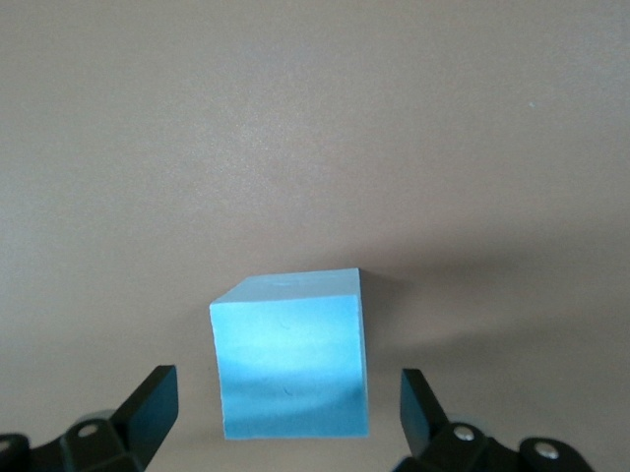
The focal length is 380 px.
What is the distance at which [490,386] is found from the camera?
8.09 inches

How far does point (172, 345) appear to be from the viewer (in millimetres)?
223

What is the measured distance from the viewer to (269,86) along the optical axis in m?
0.20

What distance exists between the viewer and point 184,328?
0.725 ft

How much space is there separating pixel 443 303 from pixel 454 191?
0.06 metres

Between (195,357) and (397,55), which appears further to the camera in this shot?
(195,357)

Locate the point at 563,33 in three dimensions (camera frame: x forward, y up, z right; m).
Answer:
(0.187, 0.101, 0.122)

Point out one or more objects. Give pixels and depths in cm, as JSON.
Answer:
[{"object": "blue block", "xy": [289, 354], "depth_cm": 14.6}]

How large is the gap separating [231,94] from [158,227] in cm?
8.5

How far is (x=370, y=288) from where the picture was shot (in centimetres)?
20.8

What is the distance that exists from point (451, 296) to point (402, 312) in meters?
0.03

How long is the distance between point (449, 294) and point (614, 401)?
103 millimetres

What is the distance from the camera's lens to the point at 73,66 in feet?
0.70

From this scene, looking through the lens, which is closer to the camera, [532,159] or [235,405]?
[235,405]

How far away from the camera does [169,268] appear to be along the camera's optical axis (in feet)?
0.72

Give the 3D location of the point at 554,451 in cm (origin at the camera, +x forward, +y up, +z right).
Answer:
(9.4, -5.3, 5.9)

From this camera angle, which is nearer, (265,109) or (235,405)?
(235,405)

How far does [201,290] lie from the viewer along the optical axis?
21.8 centimetres
